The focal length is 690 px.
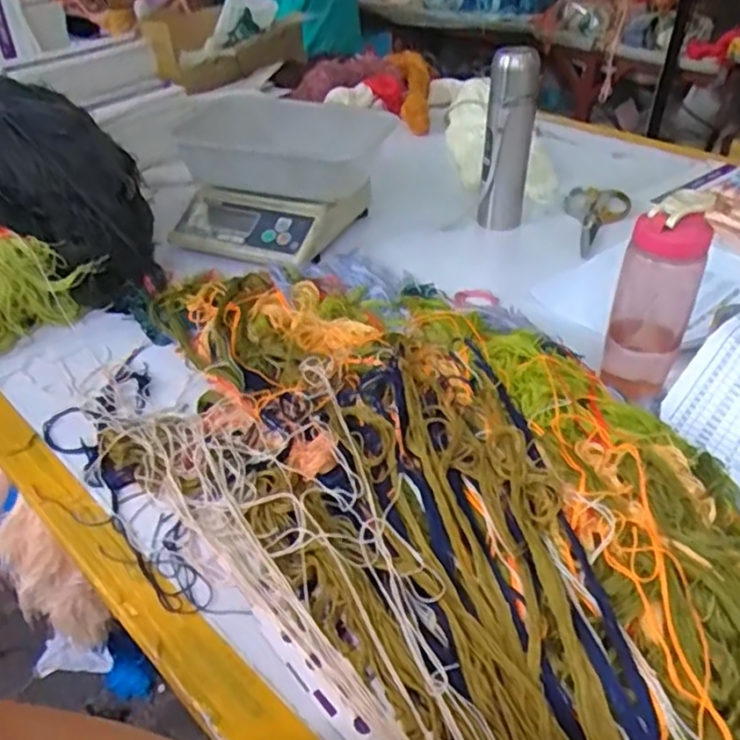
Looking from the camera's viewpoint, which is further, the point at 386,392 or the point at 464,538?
the point at 386,392

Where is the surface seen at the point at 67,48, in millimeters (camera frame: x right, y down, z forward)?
(-491, -521, 1125)

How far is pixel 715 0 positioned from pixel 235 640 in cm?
257.1

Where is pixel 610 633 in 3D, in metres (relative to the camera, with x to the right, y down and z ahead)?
(0.147, 0.161, 0.425)

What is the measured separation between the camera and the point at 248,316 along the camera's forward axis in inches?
27.91

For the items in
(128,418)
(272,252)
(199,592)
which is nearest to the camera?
(199,592)

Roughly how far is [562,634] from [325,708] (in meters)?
0.154

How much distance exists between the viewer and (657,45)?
2205 mm

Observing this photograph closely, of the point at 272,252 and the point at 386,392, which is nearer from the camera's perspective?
the point at 386,392

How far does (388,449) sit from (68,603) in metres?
0.572

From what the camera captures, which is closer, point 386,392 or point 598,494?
point 598,494

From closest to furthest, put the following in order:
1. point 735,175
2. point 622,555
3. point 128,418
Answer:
point 622,555
point 128,418
point 735,175

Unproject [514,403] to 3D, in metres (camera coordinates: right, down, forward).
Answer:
(0.117, 0.027, 0.563)

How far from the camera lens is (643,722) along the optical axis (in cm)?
39.7

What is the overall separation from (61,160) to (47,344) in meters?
0.201

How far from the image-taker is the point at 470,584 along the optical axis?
0.467m

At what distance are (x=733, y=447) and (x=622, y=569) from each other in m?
0.236

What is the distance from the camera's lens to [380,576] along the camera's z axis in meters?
0.484

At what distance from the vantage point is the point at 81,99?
3.590 feet

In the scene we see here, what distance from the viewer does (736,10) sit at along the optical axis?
2.298 metres

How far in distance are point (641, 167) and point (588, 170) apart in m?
0.102

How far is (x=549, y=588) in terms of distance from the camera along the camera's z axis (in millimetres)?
449

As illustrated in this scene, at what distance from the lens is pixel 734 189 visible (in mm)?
1073
